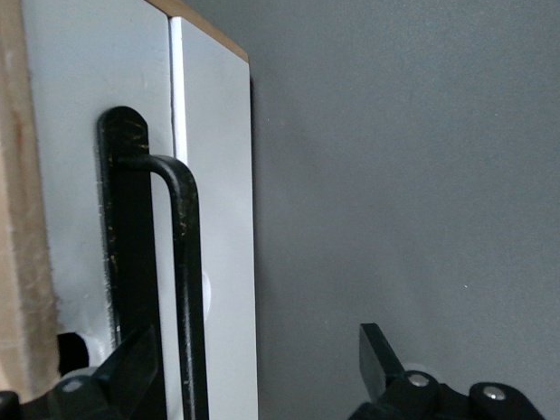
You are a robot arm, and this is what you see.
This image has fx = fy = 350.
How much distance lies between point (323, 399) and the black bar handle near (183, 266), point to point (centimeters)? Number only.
23.7
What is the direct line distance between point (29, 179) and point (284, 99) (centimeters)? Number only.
21.4
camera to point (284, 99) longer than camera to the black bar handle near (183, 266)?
yes
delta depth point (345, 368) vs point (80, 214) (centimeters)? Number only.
17.2
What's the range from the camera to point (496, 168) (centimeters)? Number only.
25.4
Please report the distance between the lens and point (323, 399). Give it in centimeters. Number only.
31.7
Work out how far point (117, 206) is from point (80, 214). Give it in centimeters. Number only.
1.6
